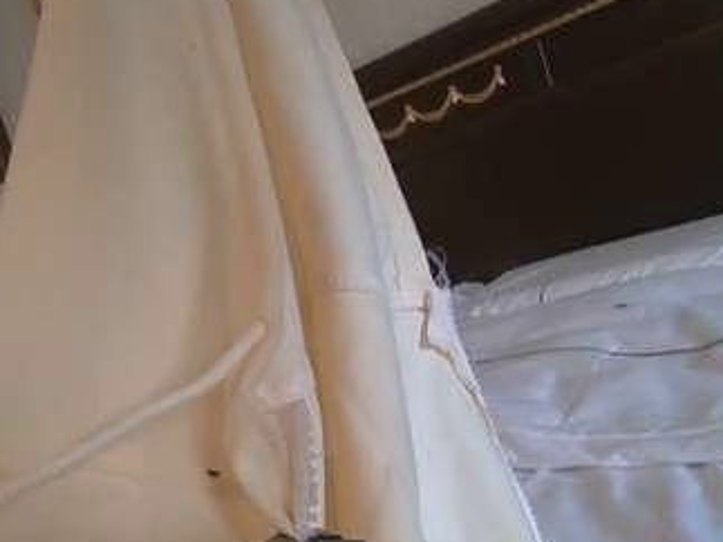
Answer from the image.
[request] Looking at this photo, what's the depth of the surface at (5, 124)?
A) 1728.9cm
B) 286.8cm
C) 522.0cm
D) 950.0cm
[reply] B)
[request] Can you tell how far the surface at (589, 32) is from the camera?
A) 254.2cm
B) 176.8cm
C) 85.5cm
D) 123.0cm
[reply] B)
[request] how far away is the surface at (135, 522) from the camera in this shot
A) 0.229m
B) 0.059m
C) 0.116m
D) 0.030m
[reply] A)
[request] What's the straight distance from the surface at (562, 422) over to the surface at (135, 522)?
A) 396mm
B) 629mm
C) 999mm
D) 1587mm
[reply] B)
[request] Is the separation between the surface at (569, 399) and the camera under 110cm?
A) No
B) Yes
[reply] B)
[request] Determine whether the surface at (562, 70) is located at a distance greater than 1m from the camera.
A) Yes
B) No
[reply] A)
